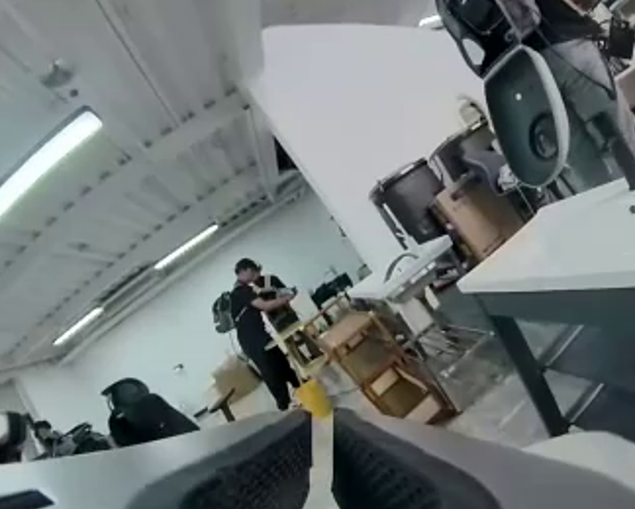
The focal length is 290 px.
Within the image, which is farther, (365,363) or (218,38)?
(218,38)

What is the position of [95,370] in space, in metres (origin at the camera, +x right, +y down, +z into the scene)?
(-4.005, 2.072, 4.362)

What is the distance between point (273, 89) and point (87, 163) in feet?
6.04

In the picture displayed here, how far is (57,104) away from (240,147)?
244.0 cm

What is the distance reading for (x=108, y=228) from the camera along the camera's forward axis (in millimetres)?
3353

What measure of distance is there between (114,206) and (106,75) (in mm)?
1810

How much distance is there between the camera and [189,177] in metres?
3.68

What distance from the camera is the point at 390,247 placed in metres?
2.47

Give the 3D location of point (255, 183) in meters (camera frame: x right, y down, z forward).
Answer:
(-1.007, -1.174, 4.727)

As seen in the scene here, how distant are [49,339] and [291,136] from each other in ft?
17.18

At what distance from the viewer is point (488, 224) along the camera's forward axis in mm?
2250

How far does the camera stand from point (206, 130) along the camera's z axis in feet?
8.97

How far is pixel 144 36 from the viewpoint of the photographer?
1.60 metres

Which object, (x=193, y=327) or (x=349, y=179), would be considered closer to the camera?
(x=349, y=179)

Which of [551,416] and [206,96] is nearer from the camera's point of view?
[551,416]

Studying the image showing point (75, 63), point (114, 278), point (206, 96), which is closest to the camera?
point (75, 63)

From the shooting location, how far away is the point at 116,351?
452.5 centimetres

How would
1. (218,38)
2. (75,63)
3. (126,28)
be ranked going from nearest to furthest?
1. (75,63)
2. (126,28)
3. (218,38)

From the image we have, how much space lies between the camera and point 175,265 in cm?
492.7

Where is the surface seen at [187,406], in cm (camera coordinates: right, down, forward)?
(-228.1, 264.6, 456.9)

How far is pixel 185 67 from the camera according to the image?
2098 mm

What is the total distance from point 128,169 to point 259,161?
187.7 centimetres

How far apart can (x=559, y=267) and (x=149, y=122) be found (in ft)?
9.94
